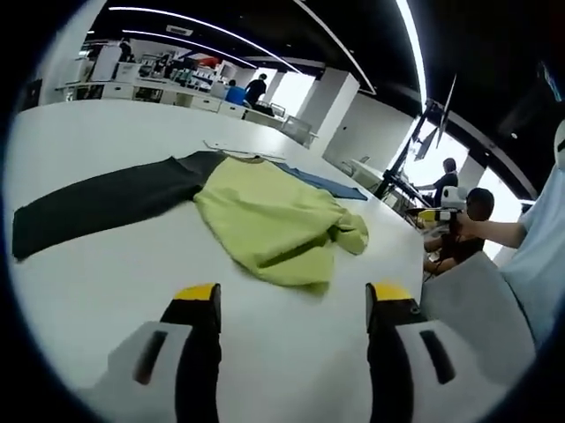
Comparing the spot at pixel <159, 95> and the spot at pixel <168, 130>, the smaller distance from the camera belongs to the spot at pixel <168, 130>.
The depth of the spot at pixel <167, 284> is 124 mm.
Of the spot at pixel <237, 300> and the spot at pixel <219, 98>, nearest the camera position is the spot at pixel <237, 300>.
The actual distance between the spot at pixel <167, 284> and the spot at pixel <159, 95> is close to 4933 mm.
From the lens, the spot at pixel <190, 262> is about 157 mm away.
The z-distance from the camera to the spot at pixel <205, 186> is 266 mm.
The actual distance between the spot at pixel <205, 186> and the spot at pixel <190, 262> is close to 143 mm.
